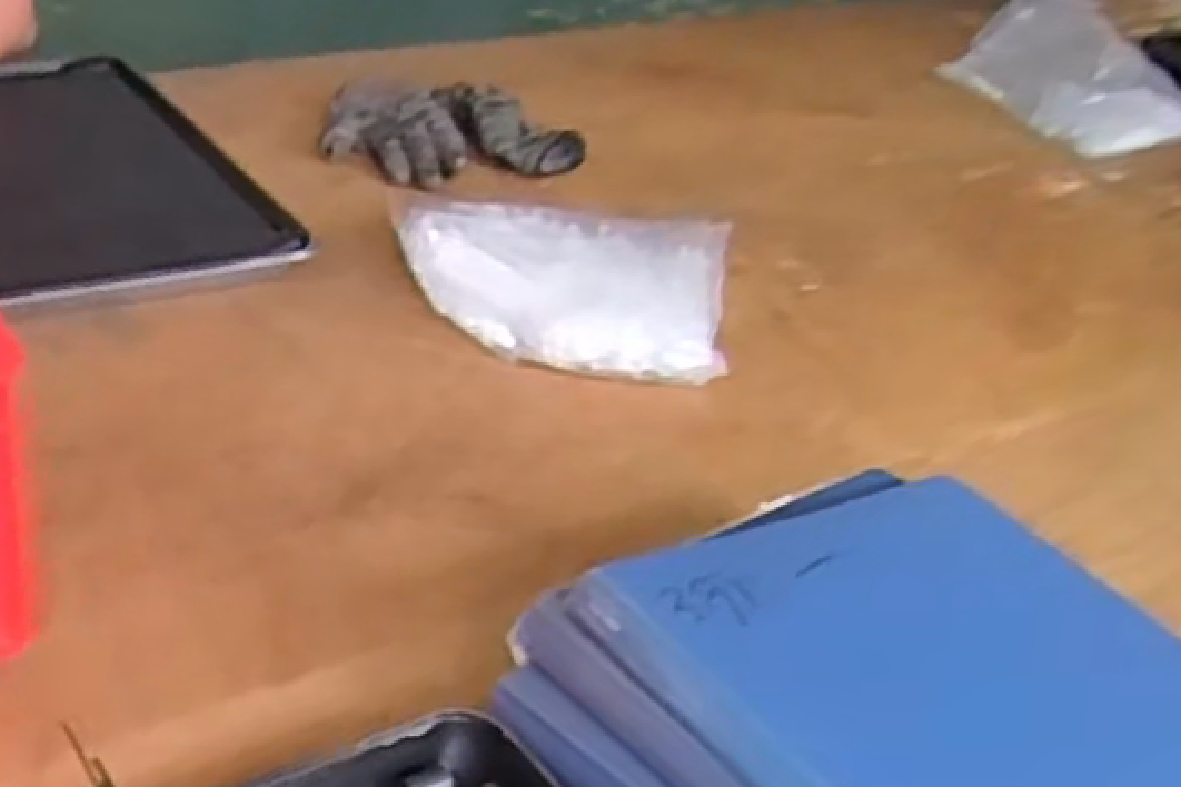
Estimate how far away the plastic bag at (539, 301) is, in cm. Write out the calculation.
Edges: (402, 254), (725, 284)
Real span ≈ 21.3 cm
Span in pixels = sqrt((725 - 402)^2 + (284 - 254)^2) = 324 px
Focal length ≈ 1380 px
Depth = focal length * real span / span in pixels = 1380 * 21.3 / 324 = 90.7 cm
